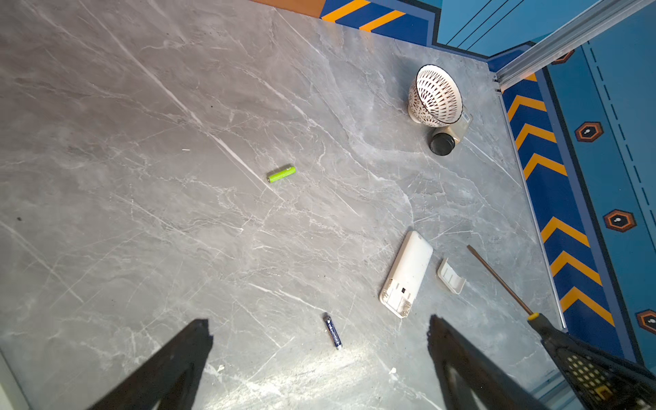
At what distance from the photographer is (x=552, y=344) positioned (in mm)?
256

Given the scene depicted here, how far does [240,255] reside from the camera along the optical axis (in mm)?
302

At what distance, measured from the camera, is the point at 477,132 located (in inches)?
21.63

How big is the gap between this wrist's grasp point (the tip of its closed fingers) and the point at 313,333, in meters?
0.253

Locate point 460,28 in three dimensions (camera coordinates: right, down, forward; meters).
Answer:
(0.312, -0.357, 0.508)

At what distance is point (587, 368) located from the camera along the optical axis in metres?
0.239

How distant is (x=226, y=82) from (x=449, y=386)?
391 mm

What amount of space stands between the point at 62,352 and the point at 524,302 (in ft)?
2.461

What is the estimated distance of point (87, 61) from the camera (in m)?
0.281

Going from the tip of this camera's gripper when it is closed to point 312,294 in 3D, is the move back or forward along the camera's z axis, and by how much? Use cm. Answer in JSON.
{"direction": "forward", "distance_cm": 23.3}

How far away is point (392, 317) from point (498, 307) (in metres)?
0.262

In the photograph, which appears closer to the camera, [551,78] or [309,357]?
[309,357]

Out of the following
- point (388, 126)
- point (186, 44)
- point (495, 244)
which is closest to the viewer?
point (186, 44)

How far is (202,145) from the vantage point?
0.311m

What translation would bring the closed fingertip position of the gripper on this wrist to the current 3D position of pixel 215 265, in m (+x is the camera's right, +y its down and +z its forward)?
(-0.130, 0.025, 0.195)

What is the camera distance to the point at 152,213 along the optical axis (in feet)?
0.902

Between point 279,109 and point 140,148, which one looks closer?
point 140,148

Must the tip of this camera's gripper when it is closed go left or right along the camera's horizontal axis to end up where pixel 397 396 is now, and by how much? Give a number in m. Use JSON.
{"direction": "right", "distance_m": 0.119}

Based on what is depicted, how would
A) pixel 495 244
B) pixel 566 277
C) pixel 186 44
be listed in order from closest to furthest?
pixel 186 44, pixel 495 244, pixel 566 277

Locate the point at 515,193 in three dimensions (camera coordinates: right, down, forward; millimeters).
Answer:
(478, -17, 559)

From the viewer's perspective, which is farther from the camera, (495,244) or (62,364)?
(495,244)

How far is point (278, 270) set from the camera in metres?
0.316

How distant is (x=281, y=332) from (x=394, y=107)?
42.5 cm

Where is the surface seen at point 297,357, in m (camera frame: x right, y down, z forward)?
(-0.029, 0.193, 0.304)

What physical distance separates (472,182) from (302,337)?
46.2cm

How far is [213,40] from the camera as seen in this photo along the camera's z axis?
0.347 m

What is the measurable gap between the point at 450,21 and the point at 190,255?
0.638 metres
